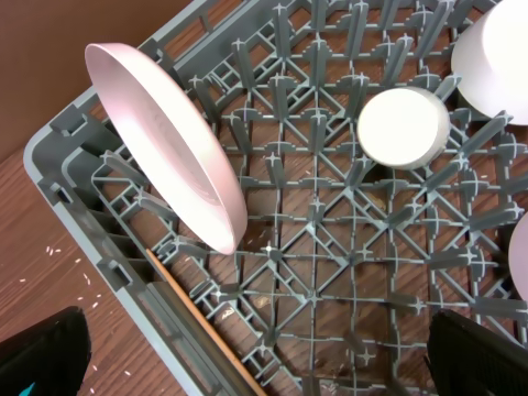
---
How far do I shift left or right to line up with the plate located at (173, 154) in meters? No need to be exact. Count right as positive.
-0.08

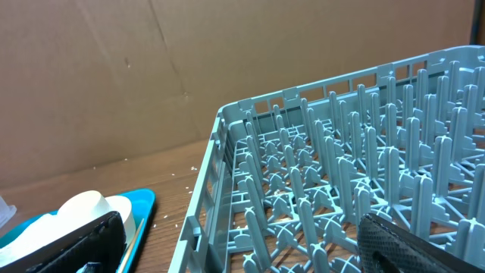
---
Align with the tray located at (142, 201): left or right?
left

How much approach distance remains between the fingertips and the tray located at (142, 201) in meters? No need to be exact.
0.29

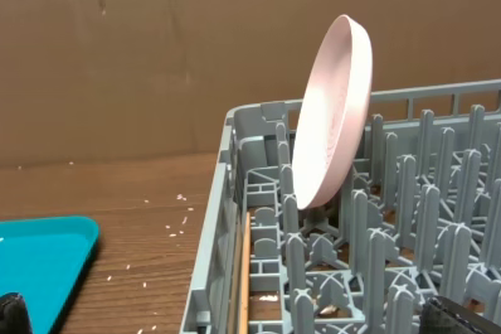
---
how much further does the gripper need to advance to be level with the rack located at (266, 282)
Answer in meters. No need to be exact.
0.21

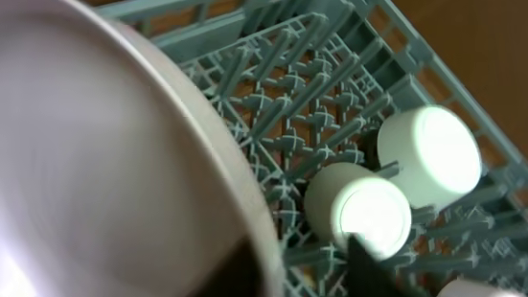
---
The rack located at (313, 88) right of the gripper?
yes

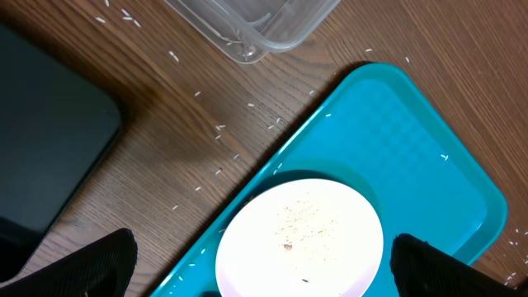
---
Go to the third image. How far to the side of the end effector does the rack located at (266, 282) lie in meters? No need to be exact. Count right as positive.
+0.04

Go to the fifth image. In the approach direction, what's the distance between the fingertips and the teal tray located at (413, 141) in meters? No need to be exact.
0.21

